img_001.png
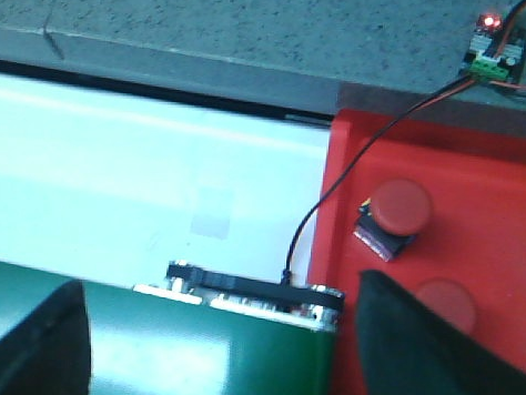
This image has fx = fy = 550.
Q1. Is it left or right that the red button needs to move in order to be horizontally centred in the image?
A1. Left.

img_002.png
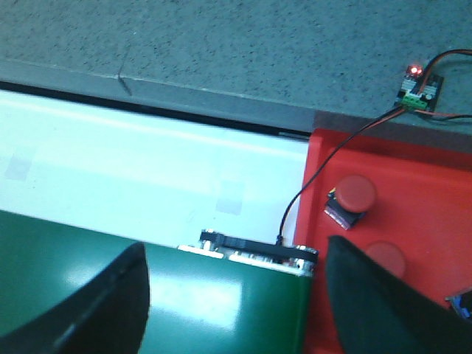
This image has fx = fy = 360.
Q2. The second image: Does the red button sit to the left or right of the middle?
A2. Right.

